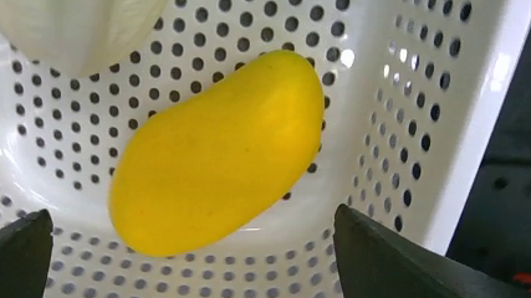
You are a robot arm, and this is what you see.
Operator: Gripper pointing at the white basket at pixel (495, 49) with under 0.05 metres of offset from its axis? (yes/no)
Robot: no
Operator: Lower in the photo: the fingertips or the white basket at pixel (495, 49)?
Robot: the fingertips
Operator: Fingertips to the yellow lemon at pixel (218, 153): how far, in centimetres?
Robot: 6.0 centimetres
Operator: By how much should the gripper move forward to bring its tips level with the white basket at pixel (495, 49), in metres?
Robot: 0.034 metres
